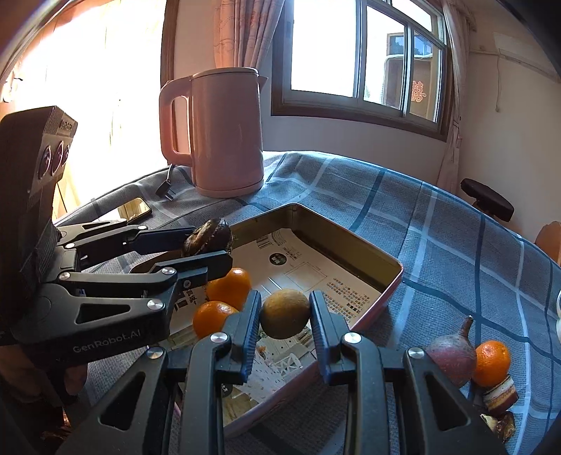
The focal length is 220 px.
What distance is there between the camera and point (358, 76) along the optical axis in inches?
40.12

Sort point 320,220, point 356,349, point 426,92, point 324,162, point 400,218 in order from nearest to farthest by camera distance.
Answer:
point 356,349 → point 320,220 → point 400,218 → point 324,162 → point 426,92

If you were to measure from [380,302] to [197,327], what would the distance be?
13.4cm

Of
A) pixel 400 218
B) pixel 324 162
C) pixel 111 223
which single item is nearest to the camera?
pixel 111 223

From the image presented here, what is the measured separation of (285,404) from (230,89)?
0.389 m

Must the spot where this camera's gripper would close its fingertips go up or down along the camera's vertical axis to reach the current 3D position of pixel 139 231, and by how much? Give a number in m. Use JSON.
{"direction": "up", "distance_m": 0.044}

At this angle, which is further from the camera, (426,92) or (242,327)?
(426,92)

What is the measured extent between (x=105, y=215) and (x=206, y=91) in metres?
0.279

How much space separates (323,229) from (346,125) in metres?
1.193

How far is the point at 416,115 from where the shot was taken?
4.398 ft

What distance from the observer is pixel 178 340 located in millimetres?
150

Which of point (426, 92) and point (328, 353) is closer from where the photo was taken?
point (328, 353)

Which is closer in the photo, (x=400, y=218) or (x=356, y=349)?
(x=356, y=349)

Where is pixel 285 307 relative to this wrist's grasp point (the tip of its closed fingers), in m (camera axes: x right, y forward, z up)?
(0.000, -0.023, 0.003)

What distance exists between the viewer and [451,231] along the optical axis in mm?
260

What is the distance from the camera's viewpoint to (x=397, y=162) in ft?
4.795

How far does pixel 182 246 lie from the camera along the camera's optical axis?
0.157 meters

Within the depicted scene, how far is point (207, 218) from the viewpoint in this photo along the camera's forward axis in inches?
11.75

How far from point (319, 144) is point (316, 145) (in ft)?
0.082

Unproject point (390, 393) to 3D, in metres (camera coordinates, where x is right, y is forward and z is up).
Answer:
(0.082, 0.117, -0.116)

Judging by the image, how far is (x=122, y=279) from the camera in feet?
0.267

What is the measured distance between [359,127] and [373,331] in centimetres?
135.9

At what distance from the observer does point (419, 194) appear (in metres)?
0.302

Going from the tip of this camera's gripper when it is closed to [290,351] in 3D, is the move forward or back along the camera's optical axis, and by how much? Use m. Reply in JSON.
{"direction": "forward", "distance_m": 0.021}

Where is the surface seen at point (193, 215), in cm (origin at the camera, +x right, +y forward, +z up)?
(-13.2, 29.8, 3.8)

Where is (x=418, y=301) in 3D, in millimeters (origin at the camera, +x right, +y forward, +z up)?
(144, 190, -64)

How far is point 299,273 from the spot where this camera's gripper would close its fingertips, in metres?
0.093
